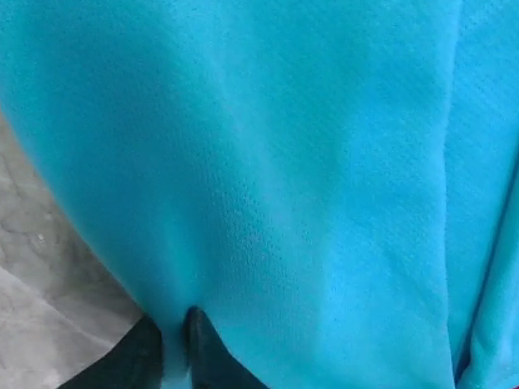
How far ahead, along the approach direction, is the teal cloth seen at (325, 152) from the gripper fingers? [cm] Tell me briefly.

2.2 cm from the fingertips.

What lateral offset do the fingertips have to make up to be aligned with the teal cloth seen at (325, 152)? [cm] Answer in a sentence.

It's 4.0 cm right.

